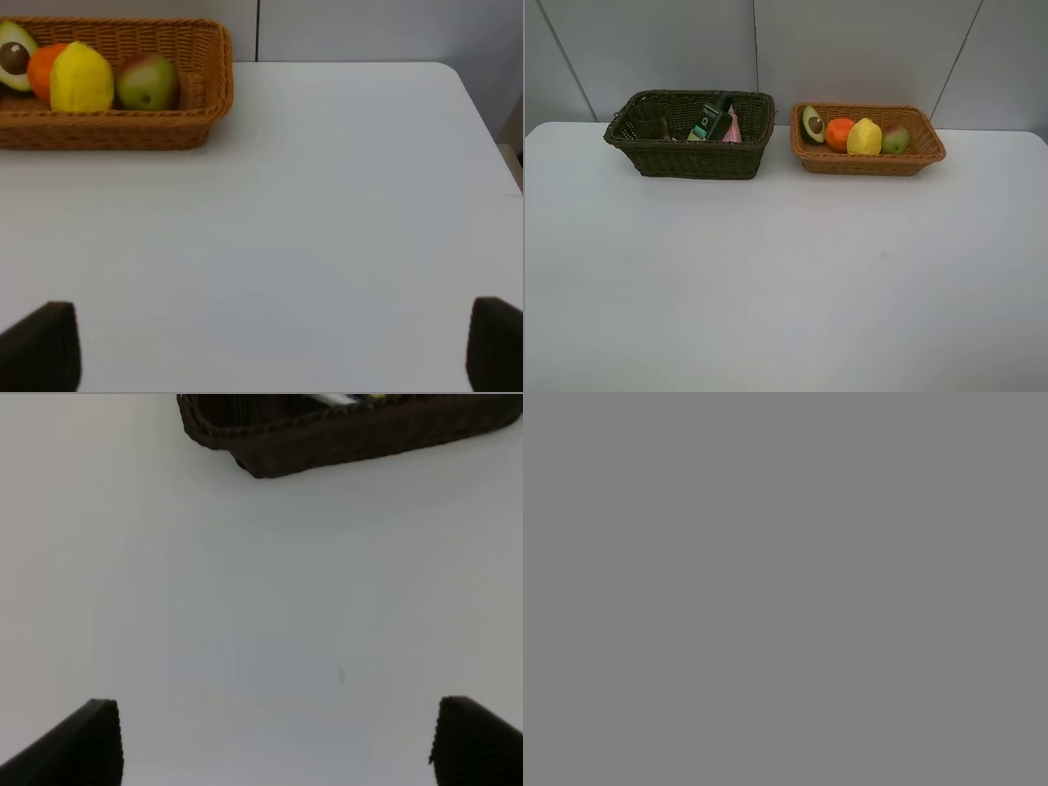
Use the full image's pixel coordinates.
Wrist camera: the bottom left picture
**What depth would a depth sensor at the camera report for the dark basket at (351, 439)? A rough figure will do.**
40 cm.

**In the image from the wrist camera, what shift lines the gripper up on the dark basket at (351, 439)? A rough figure will do.**
Right 7 cm / up 3 cm.

